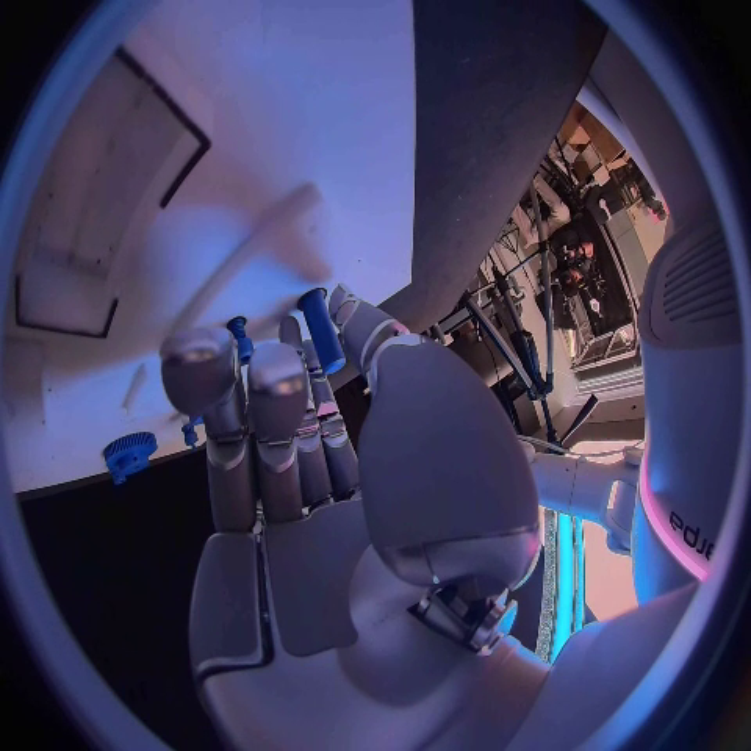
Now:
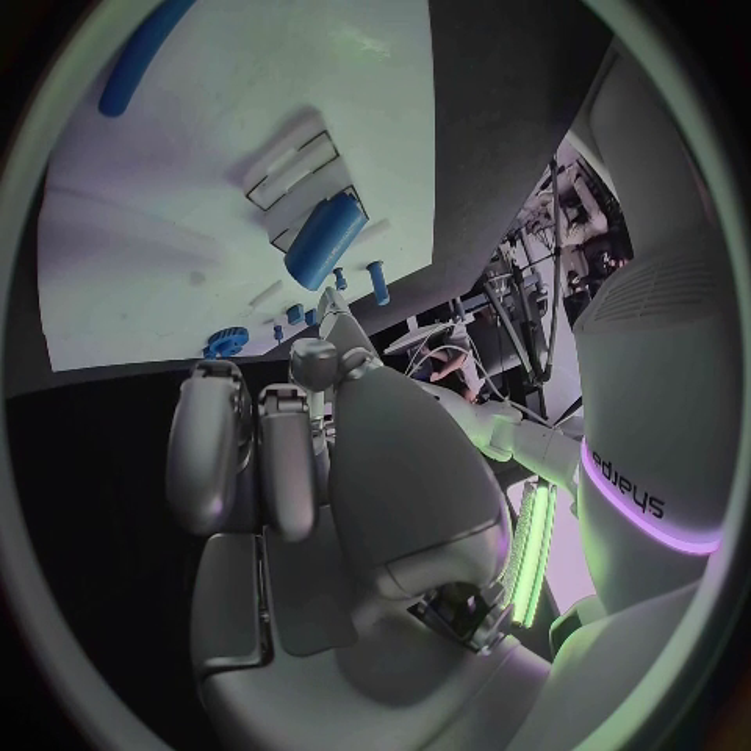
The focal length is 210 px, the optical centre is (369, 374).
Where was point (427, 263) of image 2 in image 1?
[407, 283]
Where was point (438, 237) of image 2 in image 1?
[420, 234]
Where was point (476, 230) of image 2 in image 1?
[472, 221]
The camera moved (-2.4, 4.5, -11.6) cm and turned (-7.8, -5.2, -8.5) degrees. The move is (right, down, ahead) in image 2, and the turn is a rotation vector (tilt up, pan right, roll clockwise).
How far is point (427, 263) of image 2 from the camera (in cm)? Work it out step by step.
Match in image 1: (407, 283)
Lens distortion: too large to triangulate
Depth by eye: about 32.6 cm
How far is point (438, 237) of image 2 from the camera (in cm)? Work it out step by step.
Match in image 1: (420, 234)
Lens distortion: too large to triangulate
Depth by eye: about 25.3 cm
